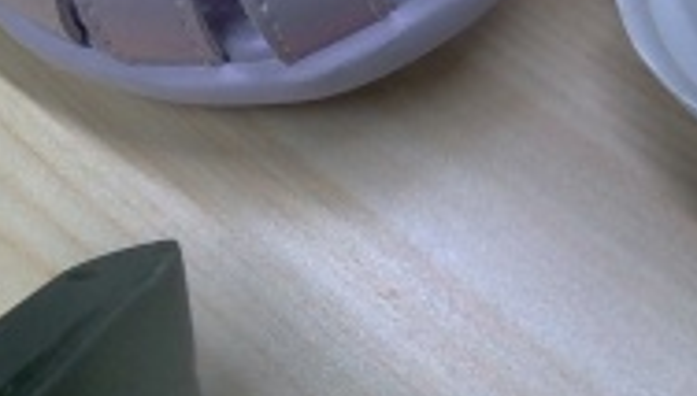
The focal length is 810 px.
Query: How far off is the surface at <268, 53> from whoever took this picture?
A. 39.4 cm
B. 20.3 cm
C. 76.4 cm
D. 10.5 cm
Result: D
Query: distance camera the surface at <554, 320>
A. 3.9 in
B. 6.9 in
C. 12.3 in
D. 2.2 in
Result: A
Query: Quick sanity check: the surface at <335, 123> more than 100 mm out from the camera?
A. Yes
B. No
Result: A
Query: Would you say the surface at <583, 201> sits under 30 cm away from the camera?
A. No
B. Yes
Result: B
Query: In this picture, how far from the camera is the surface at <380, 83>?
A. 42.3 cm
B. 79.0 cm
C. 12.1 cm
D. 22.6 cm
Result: C
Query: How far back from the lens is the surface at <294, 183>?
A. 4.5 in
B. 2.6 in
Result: A
